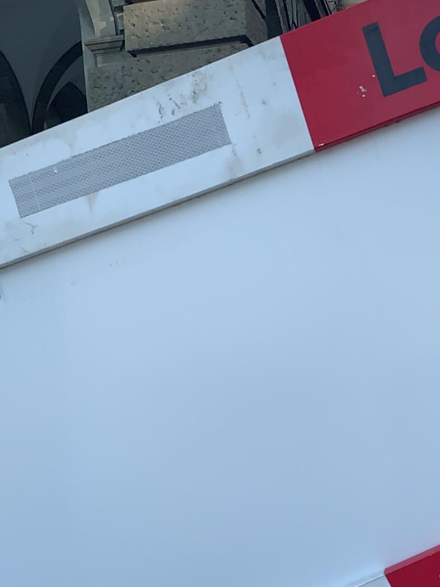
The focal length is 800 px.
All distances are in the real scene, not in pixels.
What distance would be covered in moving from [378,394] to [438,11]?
468 mm

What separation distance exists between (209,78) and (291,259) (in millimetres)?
252

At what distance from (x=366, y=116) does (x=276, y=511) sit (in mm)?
513

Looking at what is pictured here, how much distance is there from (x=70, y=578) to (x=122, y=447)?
204 mm

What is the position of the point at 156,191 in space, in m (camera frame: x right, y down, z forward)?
(-0.08, -0.13, 1.04)

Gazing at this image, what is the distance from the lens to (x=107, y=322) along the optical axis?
108 centimetres

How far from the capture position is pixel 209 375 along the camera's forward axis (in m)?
1.05

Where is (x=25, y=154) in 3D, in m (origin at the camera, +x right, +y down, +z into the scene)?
(-0.26, -0.19, 1.10)

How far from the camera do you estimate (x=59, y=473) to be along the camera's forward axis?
1105mm

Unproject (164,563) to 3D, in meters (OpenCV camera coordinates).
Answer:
(-0.08, 0.36, 1.07)

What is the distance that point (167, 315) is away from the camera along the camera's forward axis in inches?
41.8

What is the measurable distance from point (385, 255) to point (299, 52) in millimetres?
274

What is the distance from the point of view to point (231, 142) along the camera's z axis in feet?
3.35

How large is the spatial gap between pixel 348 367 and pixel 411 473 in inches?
6.0

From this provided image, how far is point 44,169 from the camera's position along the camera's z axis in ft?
3.54

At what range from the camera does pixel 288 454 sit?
1026 mm

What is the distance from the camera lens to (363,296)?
3.28 feet

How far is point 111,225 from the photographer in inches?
42.2
